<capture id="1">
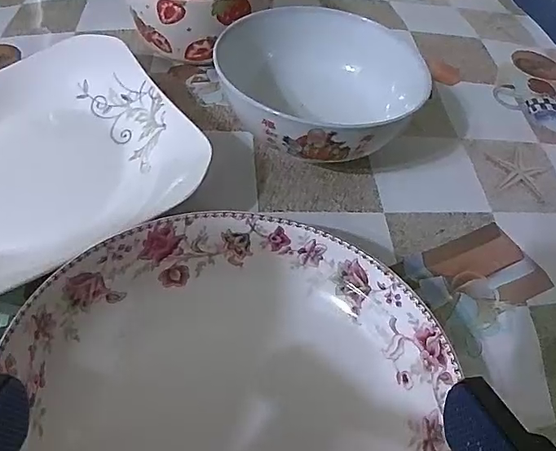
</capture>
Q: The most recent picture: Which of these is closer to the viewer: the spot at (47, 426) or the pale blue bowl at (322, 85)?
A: spot at (47, 426)
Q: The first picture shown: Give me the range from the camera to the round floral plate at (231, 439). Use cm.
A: 18.2
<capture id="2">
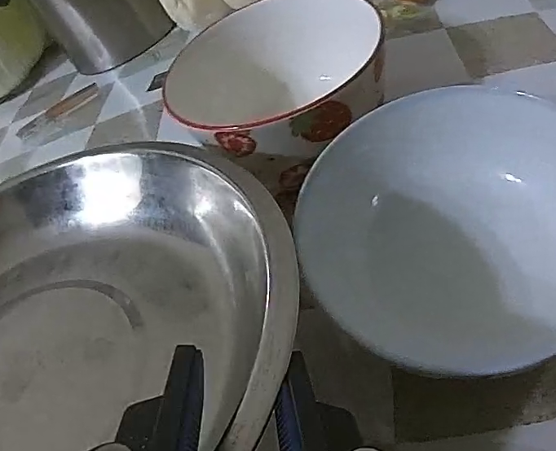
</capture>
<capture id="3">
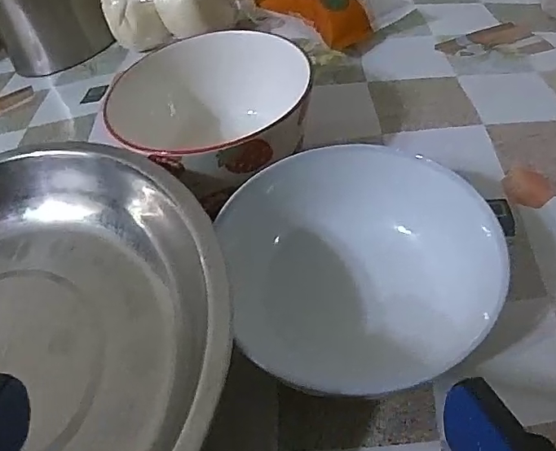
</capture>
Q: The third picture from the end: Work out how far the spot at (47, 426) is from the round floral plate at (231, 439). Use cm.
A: 7.3
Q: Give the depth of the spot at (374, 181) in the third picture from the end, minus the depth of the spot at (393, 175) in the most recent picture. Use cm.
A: 6.1
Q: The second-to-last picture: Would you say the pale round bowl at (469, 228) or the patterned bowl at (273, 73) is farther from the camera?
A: patterned bowl
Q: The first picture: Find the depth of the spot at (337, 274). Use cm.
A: 21.2
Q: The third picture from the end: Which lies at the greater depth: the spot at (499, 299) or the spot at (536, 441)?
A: spot at (499, 299)
